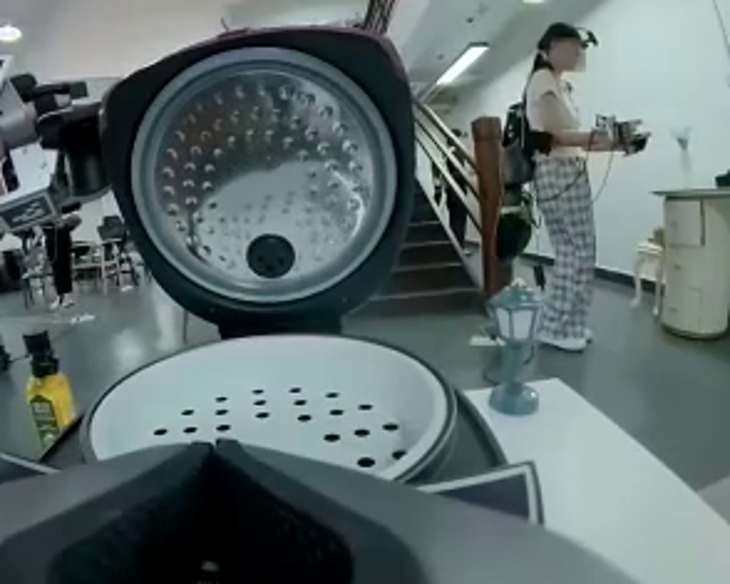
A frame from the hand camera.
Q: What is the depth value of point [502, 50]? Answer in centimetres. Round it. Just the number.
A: 408
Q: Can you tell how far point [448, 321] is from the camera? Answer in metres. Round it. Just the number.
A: 2.63
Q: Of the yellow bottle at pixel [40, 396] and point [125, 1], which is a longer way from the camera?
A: point [125, 1]
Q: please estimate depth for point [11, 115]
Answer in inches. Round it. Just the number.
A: 7
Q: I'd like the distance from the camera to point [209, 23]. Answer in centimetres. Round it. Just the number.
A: 564
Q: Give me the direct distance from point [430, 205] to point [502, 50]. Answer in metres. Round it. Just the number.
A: 2.28
